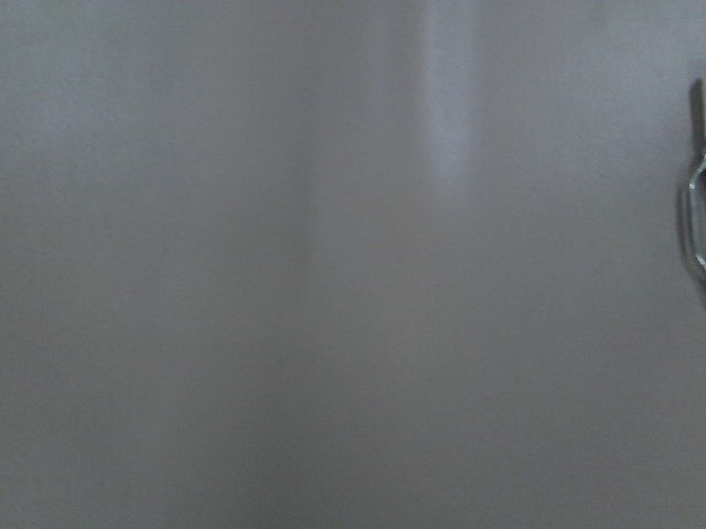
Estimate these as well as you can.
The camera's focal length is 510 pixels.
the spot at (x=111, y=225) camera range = 414 mm
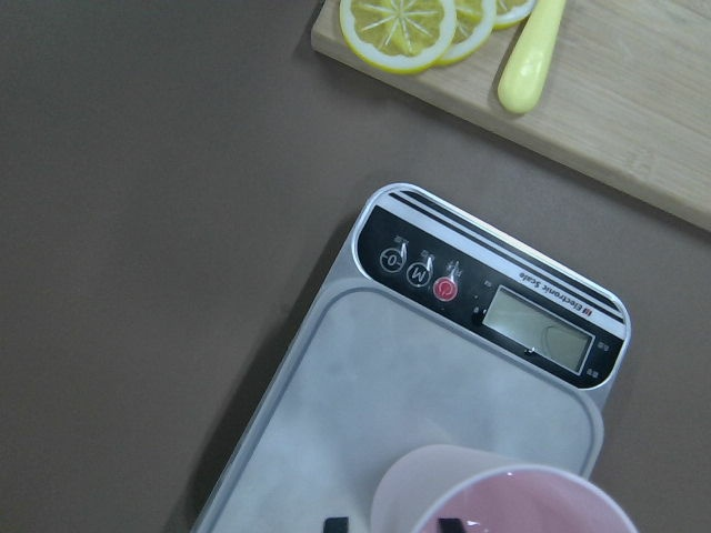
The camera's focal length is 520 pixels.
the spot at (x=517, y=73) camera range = 262 mm
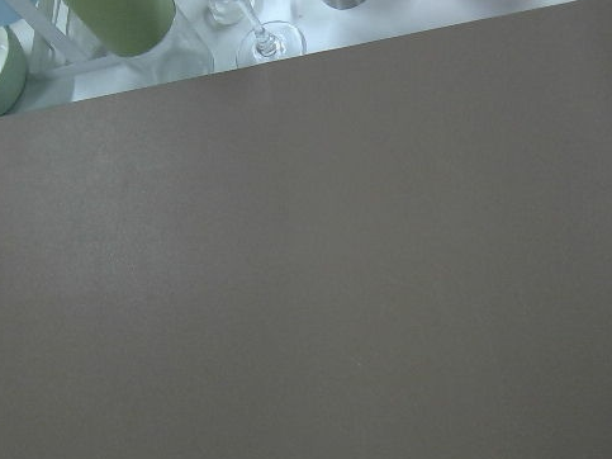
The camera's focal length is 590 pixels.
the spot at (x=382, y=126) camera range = 410 mm
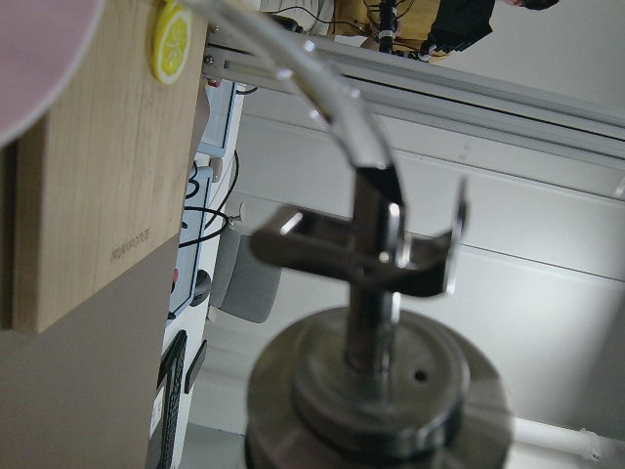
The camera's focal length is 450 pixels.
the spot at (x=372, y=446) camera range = 160 mm
